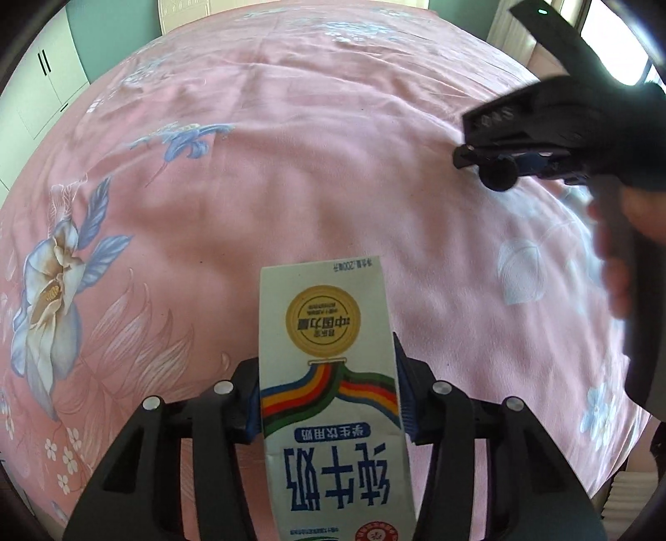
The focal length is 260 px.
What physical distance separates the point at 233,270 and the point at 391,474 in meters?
0.12

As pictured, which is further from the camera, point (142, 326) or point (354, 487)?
point (142, 326)

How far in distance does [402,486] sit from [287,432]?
0.139 ft

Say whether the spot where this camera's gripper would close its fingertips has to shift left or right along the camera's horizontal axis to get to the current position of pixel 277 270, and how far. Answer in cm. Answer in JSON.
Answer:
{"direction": "left", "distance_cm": 2.3}

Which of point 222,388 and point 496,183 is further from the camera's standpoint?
point 496,183

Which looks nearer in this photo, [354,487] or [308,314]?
[354,487]

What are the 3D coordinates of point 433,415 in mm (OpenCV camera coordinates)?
(32, 45, 69)

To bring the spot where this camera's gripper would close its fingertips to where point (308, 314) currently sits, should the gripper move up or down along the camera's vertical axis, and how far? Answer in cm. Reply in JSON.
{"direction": "up", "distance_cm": 2.1}

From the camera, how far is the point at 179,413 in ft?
0.21

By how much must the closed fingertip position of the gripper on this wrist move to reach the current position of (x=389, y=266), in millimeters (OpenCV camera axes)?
(31, -41, 14)

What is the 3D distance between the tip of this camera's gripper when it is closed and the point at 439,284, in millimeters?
69

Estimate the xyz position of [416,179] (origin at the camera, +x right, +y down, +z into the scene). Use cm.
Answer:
(6.0, -7.2, 17.3)

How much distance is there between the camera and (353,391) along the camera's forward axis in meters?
0.08

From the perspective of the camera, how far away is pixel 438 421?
0.07 m

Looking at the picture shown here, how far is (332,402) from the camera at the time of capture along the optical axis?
77mm

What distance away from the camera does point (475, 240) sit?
0.496 ft

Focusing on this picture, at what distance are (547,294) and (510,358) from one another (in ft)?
0.20

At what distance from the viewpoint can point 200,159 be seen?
164 millimetres

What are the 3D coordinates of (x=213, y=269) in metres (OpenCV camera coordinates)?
(-0.070, -0.004, 0.134)

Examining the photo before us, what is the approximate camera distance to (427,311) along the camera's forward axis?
0.437 feet

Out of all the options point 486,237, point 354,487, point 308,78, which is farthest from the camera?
point 308,78

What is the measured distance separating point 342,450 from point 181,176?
199 millimetres

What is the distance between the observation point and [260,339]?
0.280ft

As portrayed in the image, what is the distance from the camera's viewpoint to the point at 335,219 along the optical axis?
0.507 feet

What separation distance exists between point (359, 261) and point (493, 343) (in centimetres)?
9.6

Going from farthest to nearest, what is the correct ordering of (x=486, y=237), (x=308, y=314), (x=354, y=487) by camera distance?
(x=486, y=237) > (x=308, y=314) > (x=354, y=487)

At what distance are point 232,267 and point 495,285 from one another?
0.16 m
